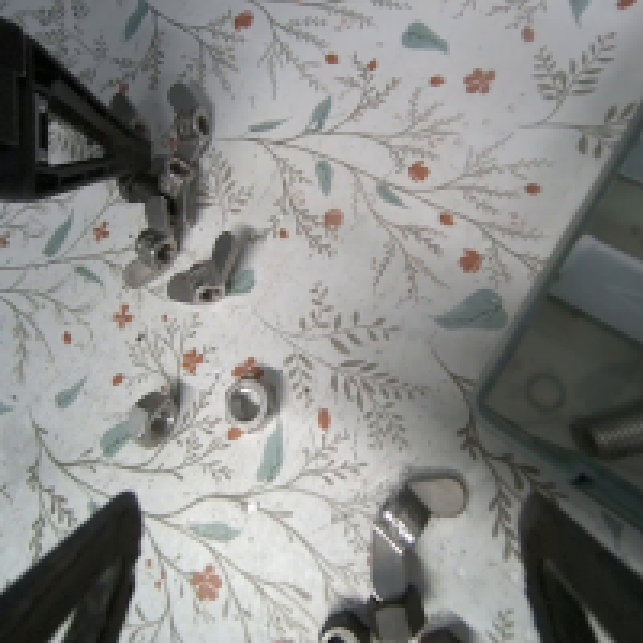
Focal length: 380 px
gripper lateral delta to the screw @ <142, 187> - 114 millimetres left
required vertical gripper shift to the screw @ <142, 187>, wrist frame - 37 millimetres up
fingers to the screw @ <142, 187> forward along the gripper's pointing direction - 179 millimetres
